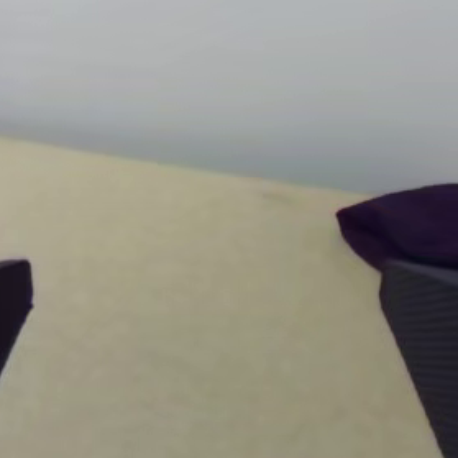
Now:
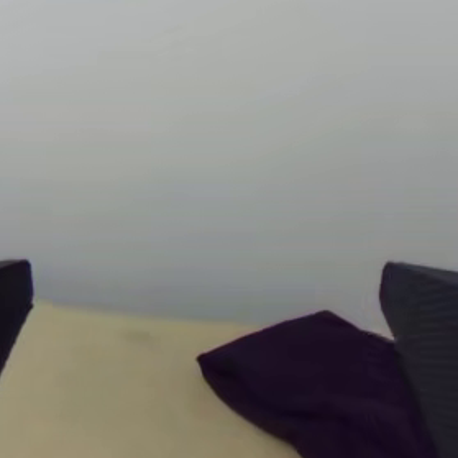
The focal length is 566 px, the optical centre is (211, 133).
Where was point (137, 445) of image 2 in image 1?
[269, 290]
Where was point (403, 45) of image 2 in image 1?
out of view
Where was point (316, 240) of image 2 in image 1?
[456, 119]
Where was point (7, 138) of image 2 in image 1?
[147, 0]
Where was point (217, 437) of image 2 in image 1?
[355, 289]
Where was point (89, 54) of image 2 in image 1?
out of view
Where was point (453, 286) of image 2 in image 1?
on the gripper
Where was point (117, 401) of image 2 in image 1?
[250, 250]
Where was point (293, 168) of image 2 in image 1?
[435, 40]
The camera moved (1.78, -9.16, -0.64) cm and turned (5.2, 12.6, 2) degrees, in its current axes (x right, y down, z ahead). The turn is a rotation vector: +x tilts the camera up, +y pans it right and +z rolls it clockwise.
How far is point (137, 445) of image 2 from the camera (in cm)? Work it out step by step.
Same point in image 1: (269, 290)
Lens distortion: too large to triangulate
Depth by eye: about 37.3 cm
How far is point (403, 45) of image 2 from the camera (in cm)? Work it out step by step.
Same point in image 1: out of view, so can't triangulate
Depth by eye: about 60.7 cm
